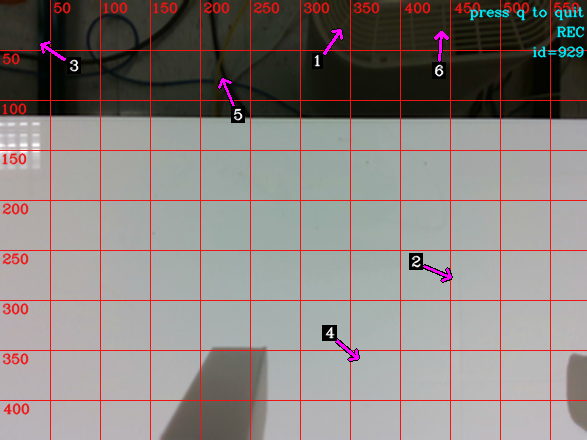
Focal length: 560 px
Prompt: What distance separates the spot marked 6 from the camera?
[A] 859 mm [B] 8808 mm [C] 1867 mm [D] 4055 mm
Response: [A]

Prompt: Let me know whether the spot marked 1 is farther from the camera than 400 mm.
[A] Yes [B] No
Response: [A]

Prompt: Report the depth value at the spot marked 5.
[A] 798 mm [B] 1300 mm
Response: [B]

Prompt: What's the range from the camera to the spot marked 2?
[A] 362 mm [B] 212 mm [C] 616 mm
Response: [A]

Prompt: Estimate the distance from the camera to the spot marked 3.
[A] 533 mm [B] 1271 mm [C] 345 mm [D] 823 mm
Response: [B]

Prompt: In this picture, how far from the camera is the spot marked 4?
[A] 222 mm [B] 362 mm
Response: [B]

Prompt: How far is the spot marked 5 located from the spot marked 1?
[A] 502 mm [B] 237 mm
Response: [A]

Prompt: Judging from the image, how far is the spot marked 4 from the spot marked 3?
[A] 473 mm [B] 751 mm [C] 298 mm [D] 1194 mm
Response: [D]

